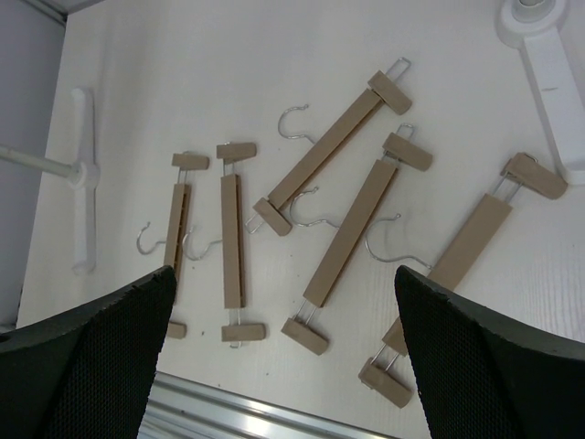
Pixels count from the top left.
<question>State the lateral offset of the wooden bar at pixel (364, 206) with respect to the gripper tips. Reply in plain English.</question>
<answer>Measured left/right from the fingertips, the wooden bar at pixel (364, 206) sits 0.088 meters right.</answer>
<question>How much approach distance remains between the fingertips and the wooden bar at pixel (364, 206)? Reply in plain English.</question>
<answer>The fingertips would draw even with the wooden bar at pixel (364, 206) after a forward move of 0.202 meters.</answer>
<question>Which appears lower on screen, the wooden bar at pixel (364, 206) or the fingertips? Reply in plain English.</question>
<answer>In the photo, the fingertips appear lower than the wooden bar at pixel (364, 206).</answer>
